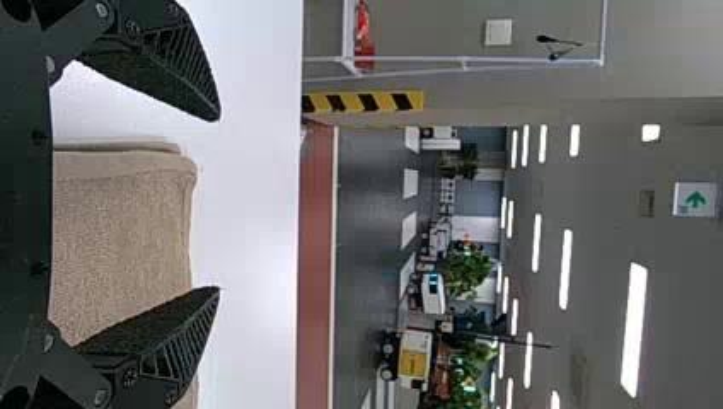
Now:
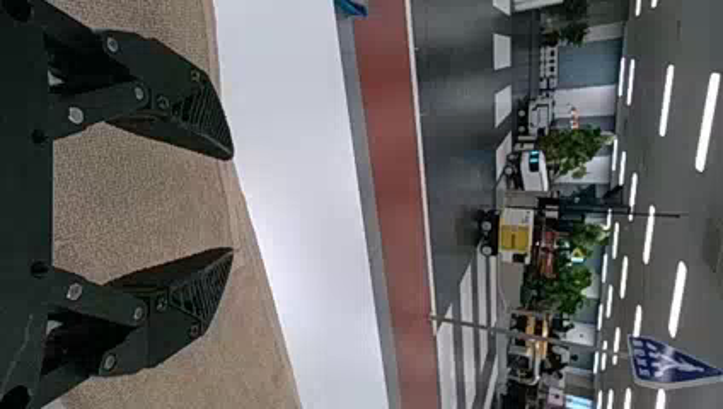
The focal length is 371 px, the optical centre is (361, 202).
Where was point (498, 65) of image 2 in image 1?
[407, 194]
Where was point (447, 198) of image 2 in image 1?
[353, 322]
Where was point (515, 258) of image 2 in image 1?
[414, 384]
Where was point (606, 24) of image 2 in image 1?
[491, 169]
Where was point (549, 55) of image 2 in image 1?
[448, 185]
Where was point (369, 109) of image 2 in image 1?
hidden
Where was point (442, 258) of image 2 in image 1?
[343, 386]
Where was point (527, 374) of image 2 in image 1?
out of view
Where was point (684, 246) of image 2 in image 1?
[556, 376]
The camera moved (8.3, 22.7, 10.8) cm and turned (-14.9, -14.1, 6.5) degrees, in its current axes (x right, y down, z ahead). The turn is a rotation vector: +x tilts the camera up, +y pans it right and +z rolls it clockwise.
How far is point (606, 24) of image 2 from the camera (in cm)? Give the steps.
In image 1: (491, 169)
Lens distortion: small
Corrected for the turn = (491, 169) rotated by (14.9, 14.1, -6.5) degrees = (608, 31)
Parallax in y = 31 - 24 = 7 px, too small to triangulate
Depth ≈ 1182.5 cm
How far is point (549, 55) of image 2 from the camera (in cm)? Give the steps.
In image 1: (448, 185)
Lens distortion: small
Corrected for the turn = (448, 185) rotated by (14.9, 14.1, -6.5) degrees = (552, 60)
Parallax in y = 60 - 55 = 5 px, too small to triangulate
Depth ≈ 1240.0 cm
